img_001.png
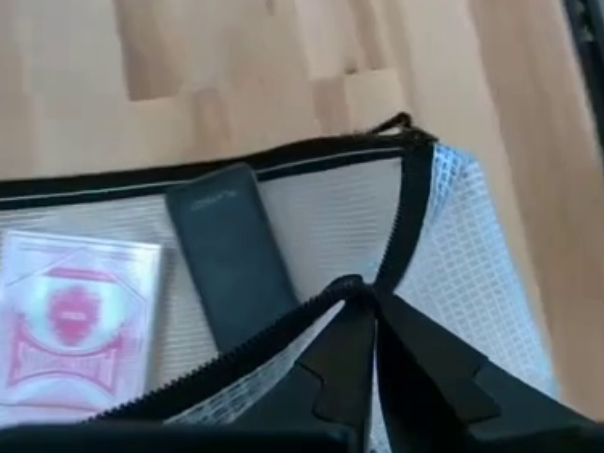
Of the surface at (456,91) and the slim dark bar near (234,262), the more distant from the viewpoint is the surface at (456,91).
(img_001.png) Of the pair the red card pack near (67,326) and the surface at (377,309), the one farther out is the red card pack near (67,326).
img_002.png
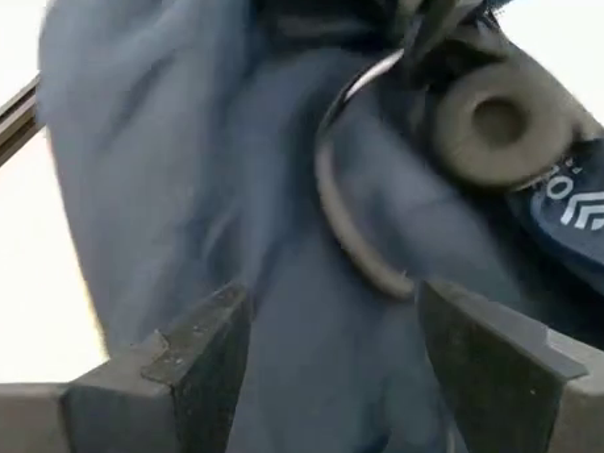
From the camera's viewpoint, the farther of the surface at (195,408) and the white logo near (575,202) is the white logo near (575,202).
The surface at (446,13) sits 19.5 centimetres from the camera.
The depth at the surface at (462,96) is 22.6 centimetres.
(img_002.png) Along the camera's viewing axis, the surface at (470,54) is 22.9 centimetres out.
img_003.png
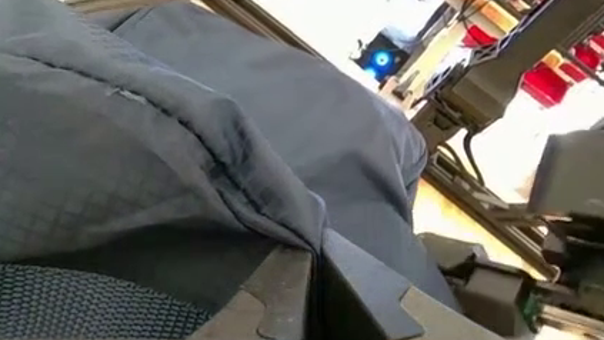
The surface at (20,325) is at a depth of 9.4 centimetres.
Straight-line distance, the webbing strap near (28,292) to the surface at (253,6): 64.7 centimetres.
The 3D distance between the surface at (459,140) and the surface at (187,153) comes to 61.7 centimetres.
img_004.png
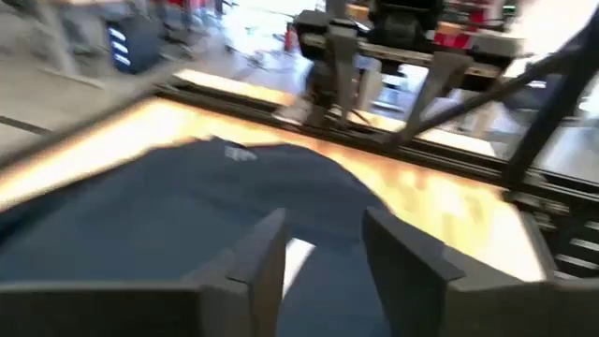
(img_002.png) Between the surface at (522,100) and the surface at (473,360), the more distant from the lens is the surface at (522,100).
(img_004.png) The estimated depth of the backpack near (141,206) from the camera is 26.3 centimetres.
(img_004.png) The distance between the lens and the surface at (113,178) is 28.1 centimetres.
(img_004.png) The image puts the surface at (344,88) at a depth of 25.6 centimetres.
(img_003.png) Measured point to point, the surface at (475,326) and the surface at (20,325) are 9.0 centimetres apart.
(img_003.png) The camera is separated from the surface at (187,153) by 9.3 centimetres.
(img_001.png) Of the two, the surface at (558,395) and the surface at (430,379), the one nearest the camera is the surface at (430,379).
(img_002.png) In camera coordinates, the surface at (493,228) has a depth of 22.3 centimetres.
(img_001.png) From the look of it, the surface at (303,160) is 25.0 centimetres from the camera.
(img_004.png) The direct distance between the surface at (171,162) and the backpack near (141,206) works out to 5.7 centimetres.
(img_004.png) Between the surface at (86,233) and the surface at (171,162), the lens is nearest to the surface at (86,233).
